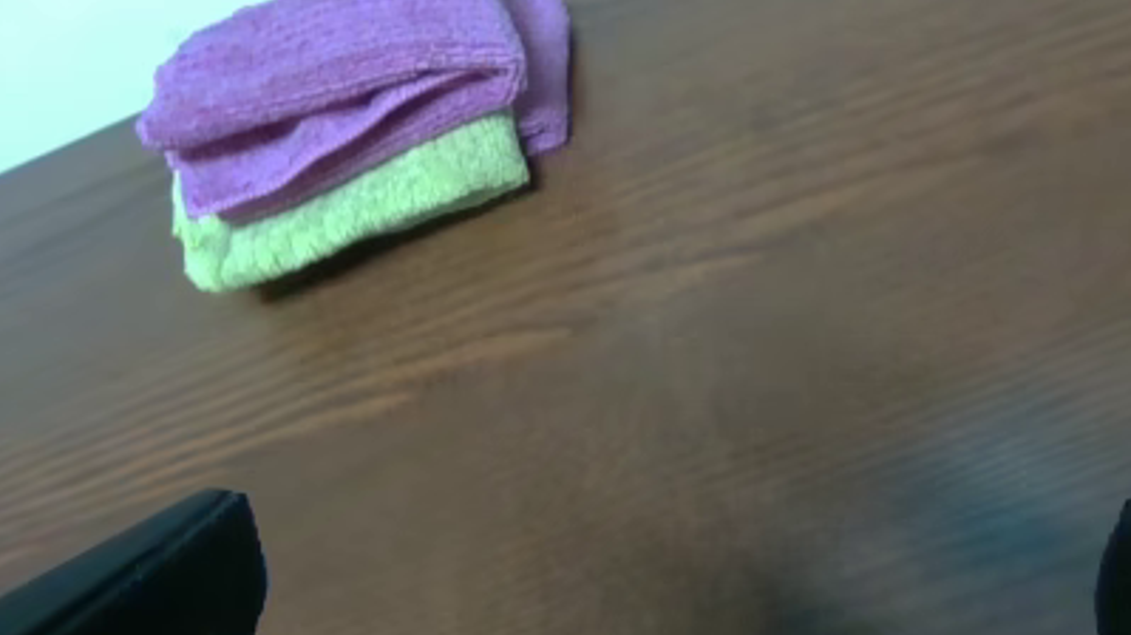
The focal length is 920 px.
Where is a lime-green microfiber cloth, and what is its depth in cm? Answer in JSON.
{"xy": [466, 168], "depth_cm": 37.7}
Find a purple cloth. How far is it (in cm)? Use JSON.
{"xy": [352, 69], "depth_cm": 35.5}
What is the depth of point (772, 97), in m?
0.390
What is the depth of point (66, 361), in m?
0.429
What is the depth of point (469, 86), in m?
0.369
